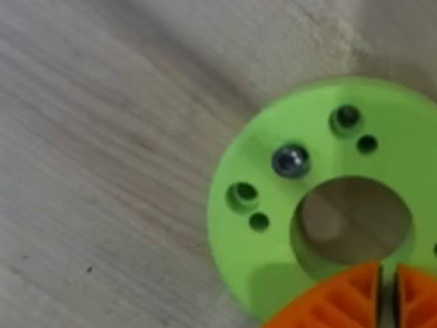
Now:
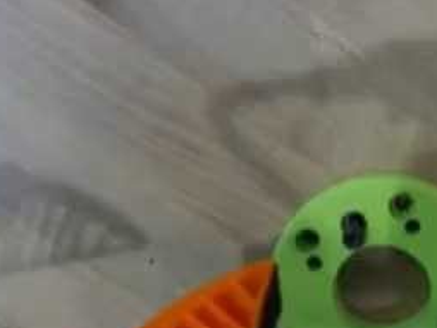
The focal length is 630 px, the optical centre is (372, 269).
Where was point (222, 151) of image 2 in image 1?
[182, 151]
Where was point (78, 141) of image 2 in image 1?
out of view
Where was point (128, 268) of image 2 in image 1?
[62, 276]
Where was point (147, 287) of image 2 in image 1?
[86, 299]
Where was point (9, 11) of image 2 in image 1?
out of view
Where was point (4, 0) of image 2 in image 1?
out of view
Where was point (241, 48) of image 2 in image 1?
[211, 22]
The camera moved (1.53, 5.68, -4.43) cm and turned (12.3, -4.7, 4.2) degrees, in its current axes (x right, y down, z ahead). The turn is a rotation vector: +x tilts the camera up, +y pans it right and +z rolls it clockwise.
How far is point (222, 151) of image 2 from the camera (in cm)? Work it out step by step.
In image 1: (182, 151)
Lens distortion: small
With the camera's turn undone = (182, 151) rotated by (-12.3, 4.7, -4.2) degrees = (237, 300)
Disparity in y = 300 - 151 = 149 px
Pixels from centre = 300 - 269 = 31 px
Depth = (focal length * move down - pixels from centre * move ahead) / disparity = (630 * 5.68 - 31 * (-4.43)) / 149 = (3578.4 - (-137.33)) / 149 = 3715.73 / 149 = 24.9 cm
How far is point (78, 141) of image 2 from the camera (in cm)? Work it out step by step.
In image 1: out of view, so can't triangulate
Depth ~ 25.2 cm
